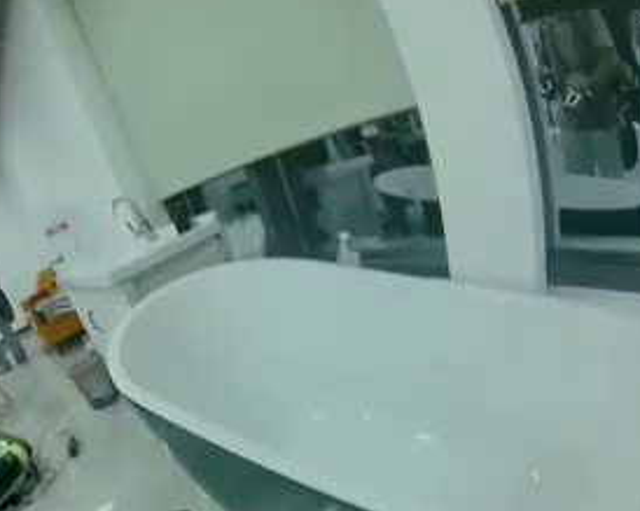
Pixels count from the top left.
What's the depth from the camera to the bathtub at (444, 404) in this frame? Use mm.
897
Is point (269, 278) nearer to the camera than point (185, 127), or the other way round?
point (269, 278)
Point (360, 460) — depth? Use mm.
894
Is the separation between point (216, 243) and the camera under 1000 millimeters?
No.
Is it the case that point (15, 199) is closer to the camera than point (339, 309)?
No.
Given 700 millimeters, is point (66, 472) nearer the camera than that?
No.
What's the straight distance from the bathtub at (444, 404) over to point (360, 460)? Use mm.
269
